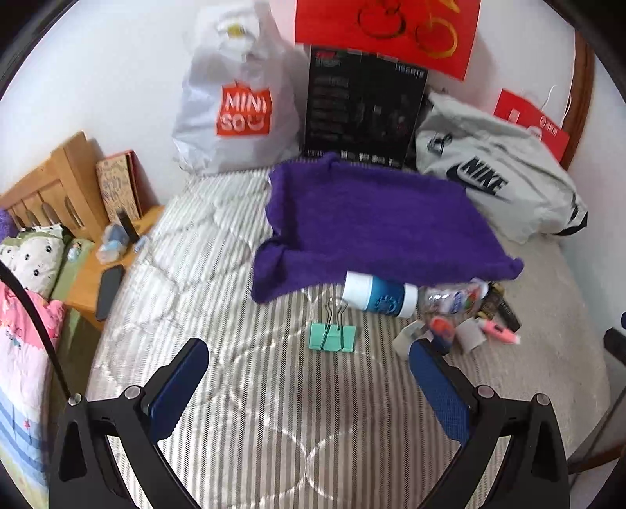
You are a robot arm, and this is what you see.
[request] Guess how far the point at column 240, row 383 is from the lens. Give it in m. Reply in plain English.
[reply] From the lens, the point at column 240, row 383 is about 0.193 m away.
[request] Report the point-to-point distance between the point at column 137, row 263 and the point at column 206, row 156. Give it in m. Reply in plain English.
[reply] A string stretched from the point at column 137, row 263 to the point at column 206, row 156 would measure 0.218 m.
[request] How far back from the lens is the point at column 137, row 263 in m? Reply in plain English.
[reply] Along the camera's viewing axis, the point at column 137, row 263 is 0.269 m out.
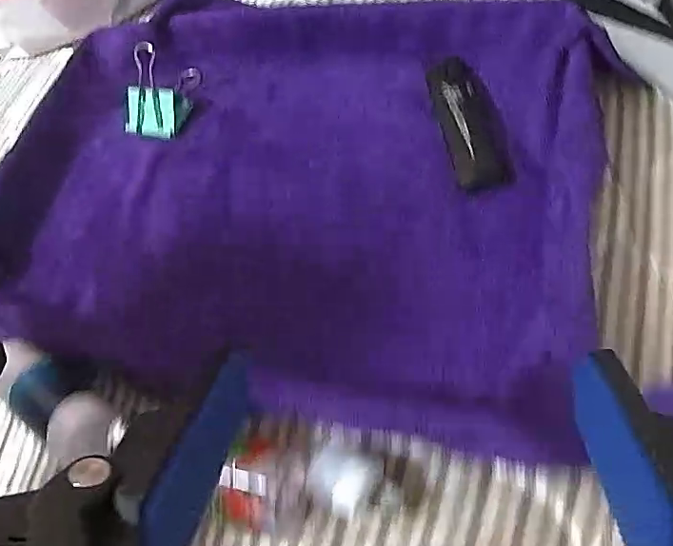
[request] Guess how far the point at column 665, row 444 is from the lens. Give it in m. Reply in plain English.
[reply] From the lens, the point at column 665, row 444 is about 0.076 m away.
[request] Report the point-to-point distance between the point at column 665, row 444 and the point at column 330, row 498. Give it in m. Reply in plain English.
[reply] A string stretched from the point at column 665, row 444 to the point at column 330, row 498 would measure 0.144 m.
[request] How far back from the lens is the point at column 88, row 224 in m? Reply in plain English.
[reply] Along the camera's viewing axis, the point at column 88, row 224 is 0.323 m out.
